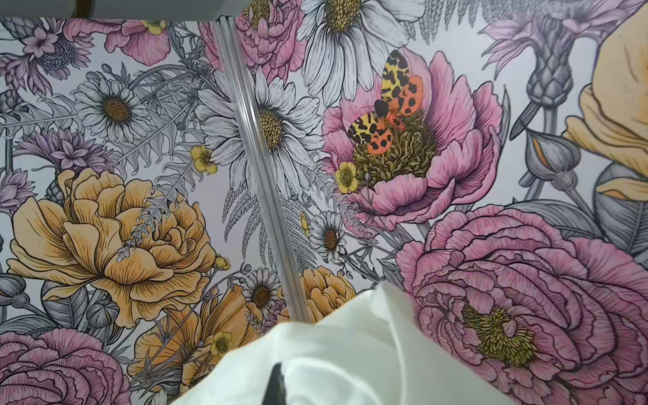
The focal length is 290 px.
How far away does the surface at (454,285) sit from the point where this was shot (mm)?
499 millimeters.
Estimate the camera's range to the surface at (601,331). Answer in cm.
38.6 centimeters.
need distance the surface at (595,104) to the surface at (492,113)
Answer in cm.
9.2 centimeters.
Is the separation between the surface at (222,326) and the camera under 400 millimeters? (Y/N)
N.
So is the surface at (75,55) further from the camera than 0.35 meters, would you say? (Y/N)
Y.
